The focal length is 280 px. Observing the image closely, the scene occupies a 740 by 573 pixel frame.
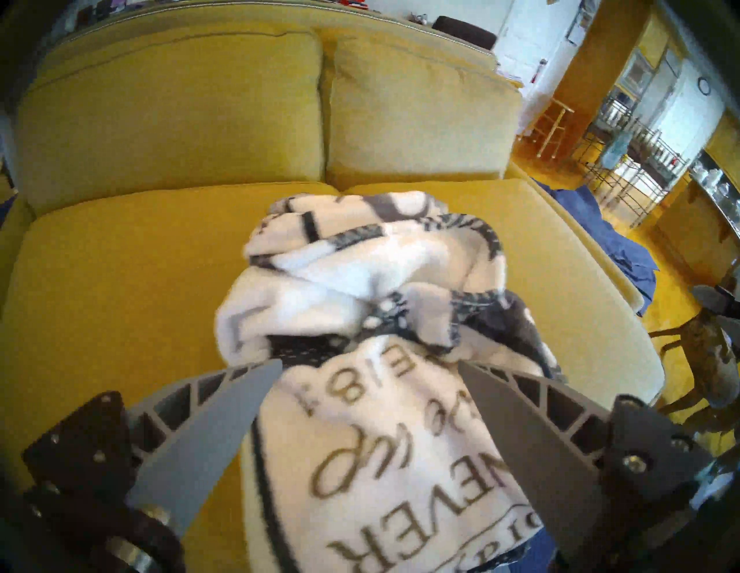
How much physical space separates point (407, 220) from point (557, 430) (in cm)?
22.4

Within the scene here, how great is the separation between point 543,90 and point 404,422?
3955 millimetres

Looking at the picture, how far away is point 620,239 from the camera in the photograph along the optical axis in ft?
7.310

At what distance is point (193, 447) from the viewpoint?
0.064 meters

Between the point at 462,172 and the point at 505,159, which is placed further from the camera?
the point at 505,159

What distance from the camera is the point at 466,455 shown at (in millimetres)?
188

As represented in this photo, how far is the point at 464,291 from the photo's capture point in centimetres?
24.4

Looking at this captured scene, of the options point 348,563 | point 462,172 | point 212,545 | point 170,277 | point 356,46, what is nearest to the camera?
point 348,563

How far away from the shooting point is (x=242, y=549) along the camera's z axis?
19.6cm

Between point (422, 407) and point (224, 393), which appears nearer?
point (224, 393)

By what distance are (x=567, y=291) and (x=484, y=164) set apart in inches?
18.25

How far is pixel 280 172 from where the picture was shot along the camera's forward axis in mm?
562

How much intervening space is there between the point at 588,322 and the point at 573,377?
14.2 centimetres

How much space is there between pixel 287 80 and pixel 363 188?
0.257 m

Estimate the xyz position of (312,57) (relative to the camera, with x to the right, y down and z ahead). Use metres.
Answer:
(-0.112, -0.456, 0.494)

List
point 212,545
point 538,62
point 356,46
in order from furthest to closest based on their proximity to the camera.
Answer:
point 538,62
point 356,46
point 212,545

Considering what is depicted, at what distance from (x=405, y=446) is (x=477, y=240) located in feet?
0.658

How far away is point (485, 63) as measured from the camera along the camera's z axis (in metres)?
0.831

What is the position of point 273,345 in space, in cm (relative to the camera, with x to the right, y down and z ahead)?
(-7.7, 4.7, 22.1)

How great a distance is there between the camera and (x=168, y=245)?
366 mm

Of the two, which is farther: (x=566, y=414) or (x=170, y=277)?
(x=170, y=277)

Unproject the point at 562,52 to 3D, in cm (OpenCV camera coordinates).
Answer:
(207.1, -253.6, 235.5)

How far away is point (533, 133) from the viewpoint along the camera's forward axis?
123.44 inches
